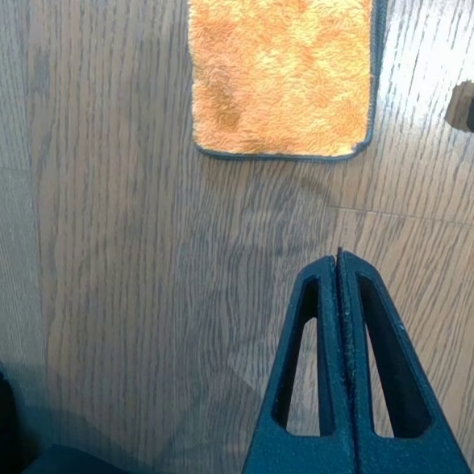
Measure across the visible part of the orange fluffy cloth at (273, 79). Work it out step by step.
Real size ≈ 13.2 cm
Opposite edges: (193, 79), (373, 79)
Apparent size = 373 − 193 = 180 px
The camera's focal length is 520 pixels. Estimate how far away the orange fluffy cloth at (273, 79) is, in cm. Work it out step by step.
Distance from the camera = focal length × real size / apparent size = 520 × 13.2 / 180 = 38.1 cm
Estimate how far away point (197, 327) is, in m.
0.467
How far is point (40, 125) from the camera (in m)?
0.410
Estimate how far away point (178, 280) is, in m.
0.451
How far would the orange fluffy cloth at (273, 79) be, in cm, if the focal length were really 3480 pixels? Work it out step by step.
Distance from the camera = focal length × real size / apparent size = 3480 × 13.2 / 180 = 255.2 cm
